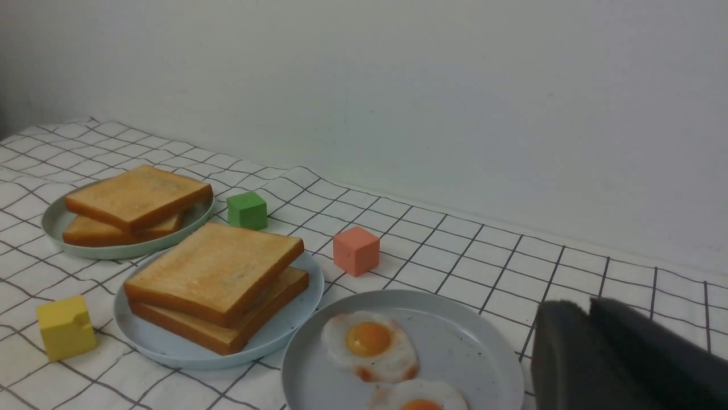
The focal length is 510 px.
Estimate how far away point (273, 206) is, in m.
0.657
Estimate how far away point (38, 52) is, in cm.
91.6
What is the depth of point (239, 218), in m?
0.589
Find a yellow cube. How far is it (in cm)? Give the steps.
Position in the image: (66, 327)
Edges: (59, 301), (74, 356)
Apparent size = √((74 - 59)² + (356 - 301)²) = 57 px
True size ≈ 4.7 cm
Depth = focal length × true size / apparent size = 510 × 4.7 / 57 = 42.1 cm
